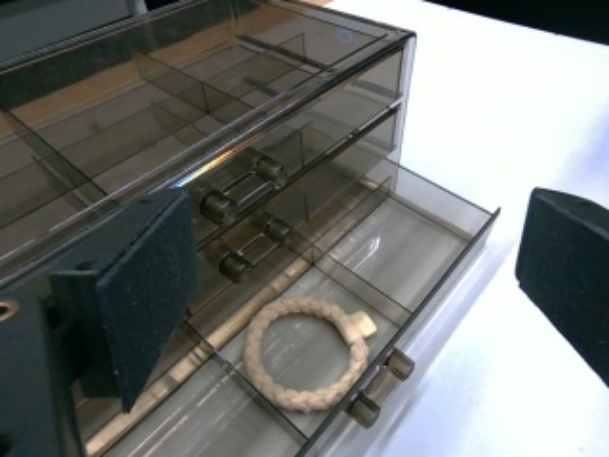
If you stretched a string from point [394, 124] straight to point [343, 309], how long would it be?
(1) 0.069 meters (2) 0.106 meters

(2) 0.106 meters

Point [143, 278] is less than 0.05 meters from camera, true?
(1) No (2) Yes

(1) No

Please report the distance between the lens and point [394, 124].
(1) 0.229 meters (2) 0.407 meters

(1) 0.229 meters

